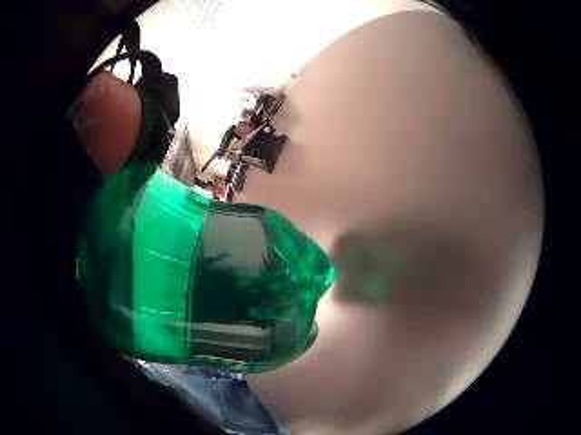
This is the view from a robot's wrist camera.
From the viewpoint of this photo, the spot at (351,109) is 9.1 cm away.
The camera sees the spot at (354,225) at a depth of 7.3 cm.
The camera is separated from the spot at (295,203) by 12.8 cm.
